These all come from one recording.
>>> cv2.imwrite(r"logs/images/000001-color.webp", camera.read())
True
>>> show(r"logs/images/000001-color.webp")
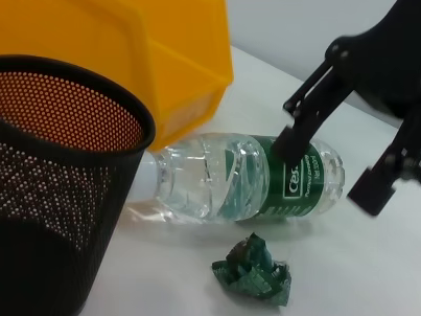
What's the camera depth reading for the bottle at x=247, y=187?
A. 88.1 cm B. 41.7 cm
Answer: B. 41.7 cm
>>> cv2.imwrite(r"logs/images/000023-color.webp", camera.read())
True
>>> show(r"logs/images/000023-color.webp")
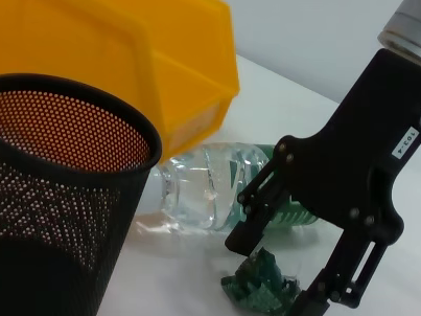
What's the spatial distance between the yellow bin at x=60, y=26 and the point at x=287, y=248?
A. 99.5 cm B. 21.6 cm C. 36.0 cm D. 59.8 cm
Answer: B. 21.6 cm
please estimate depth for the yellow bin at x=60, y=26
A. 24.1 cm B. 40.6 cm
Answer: B. 40.6 cm
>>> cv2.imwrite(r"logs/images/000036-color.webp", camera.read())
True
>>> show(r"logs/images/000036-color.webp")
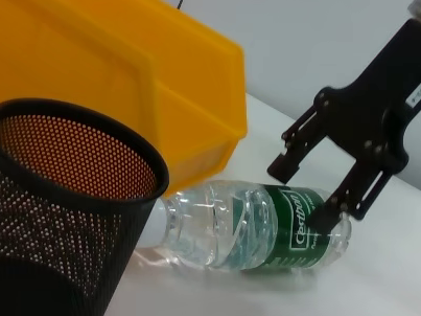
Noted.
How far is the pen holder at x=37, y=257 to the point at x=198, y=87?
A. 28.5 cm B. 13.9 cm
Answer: A. 28.5 cm
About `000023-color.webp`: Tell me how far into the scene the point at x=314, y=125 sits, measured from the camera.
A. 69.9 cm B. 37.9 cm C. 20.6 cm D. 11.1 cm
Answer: A. 69.9 cm
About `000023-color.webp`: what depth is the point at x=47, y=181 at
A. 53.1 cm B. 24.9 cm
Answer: B. 24.9 cm
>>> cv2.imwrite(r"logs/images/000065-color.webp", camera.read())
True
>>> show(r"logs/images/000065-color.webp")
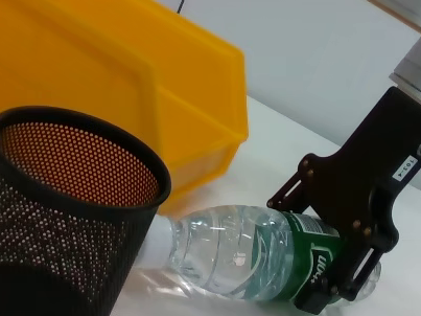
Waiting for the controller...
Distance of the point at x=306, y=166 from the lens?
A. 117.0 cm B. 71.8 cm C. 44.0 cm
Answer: C. 44.0 cm
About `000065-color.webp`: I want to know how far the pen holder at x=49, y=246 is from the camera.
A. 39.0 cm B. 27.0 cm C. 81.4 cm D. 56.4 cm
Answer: B. 27.0 cm
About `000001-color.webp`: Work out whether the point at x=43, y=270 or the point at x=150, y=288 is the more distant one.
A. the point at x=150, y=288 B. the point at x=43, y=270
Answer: A. the point at x=150, y=288
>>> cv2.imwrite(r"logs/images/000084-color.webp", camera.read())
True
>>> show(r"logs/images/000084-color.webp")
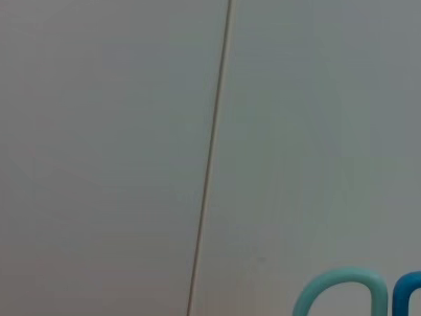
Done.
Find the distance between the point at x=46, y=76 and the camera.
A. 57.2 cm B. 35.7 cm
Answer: B. 35.7 cm
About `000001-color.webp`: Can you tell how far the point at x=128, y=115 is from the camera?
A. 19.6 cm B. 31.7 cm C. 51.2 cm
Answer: B. 31.7 cm
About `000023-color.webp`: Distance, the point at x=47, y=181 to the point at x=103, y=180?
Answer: 2.1 cm.
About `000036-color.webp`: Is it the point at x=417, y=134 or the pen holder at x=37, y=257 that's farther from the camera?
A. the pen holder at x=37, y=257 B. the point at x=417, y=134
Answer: B. the point at x=417, y=134
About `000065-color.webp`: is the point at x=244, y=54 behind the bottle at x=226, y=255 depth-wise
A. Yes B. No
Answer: A. Yes
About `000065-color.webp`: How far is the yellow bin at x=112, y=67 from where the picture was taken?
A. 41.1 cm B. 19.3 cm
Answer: A. 41.1 cm
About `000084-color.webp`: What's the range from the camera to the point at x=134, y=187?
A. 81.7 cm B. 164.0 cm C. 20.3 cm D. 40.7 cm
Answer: D. 40.7 cm
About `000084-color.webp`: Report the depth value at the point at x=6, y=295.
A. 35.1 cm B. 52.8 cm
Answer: A. 35.1 cm
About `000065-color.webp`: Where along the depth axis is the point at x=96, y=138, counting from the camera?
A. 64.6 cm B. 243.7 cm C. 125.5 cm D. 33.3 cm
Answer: D. 33.3 cm
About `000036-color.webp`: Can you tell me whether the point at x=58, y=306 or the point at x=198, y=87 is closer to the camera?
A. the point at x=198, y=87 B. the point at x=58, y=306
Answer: B. the point at x=58, y=306
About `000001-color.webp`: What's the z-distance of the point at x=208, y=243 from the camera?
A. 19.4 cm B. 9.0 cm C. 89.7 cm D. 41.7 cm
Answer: D. 41.7 cm
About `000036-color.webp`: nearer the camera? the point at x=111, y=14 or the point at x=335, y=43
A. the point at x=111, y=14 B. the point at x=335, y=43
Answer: A. the point at x=111, y=14
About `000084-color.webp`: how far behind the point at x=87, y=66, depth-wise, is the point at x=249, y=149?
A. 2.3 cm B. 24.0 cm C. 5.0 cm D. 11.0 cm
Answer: D. 11.0 cm
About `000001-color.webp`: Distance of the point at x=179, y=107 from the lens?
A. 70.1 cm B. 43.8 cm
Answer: B. 43.8 cm
